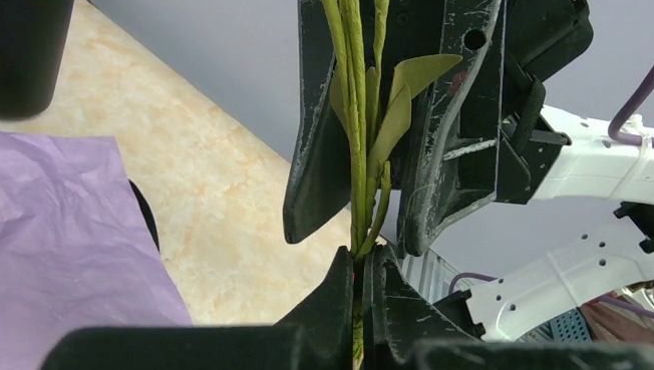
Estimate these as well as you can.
Query: depth from camera for the spot at [54, 21]
Result: The camera is 447 mm from the spot at [54, 21].
Query: Looking at this photo, what's the depth of the spot at [530, 44]?
Result: It's roughly 237 mm from the lens.
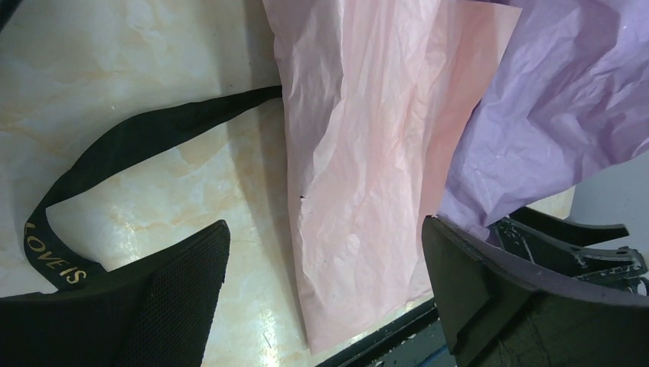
Query: depth from camera for the spot at [207, 102]
Result: The camera is 216 mm from the spot at [207, 102].
Query: Looking at this photo, what's the depth of the spot at [158, 347]?
Result: It's roughly 85 mm from the lens.
